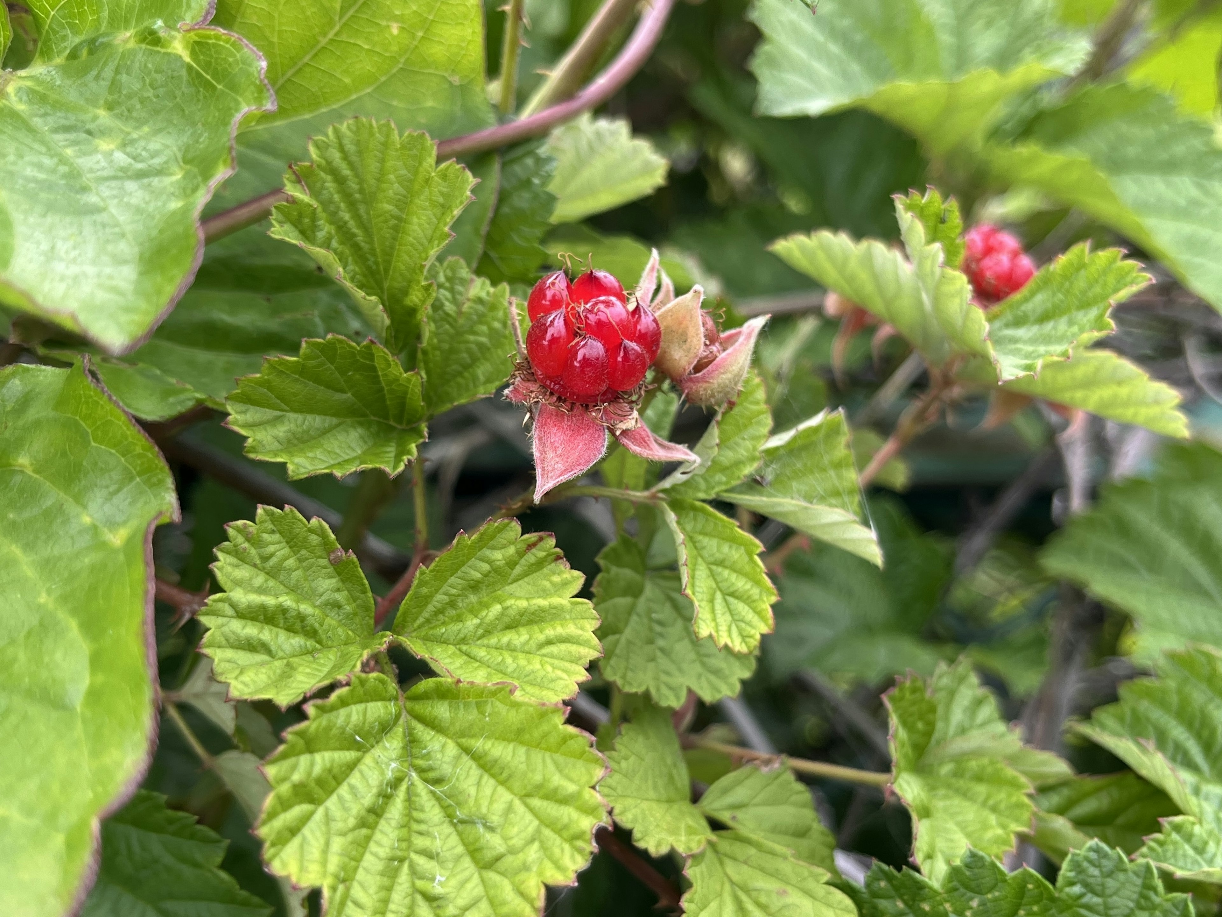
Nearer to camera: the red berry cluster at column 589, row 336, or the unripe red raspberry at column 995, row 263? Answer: The nearer one is the red berry cluster.
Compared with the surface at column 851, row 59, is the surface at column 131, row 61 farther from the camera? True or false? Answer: False.
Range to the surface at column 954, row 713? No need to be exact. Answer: About 15 cm from the camera.
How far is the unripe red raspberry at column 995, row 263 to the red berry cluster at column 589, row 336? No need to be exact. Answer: ~7 cm
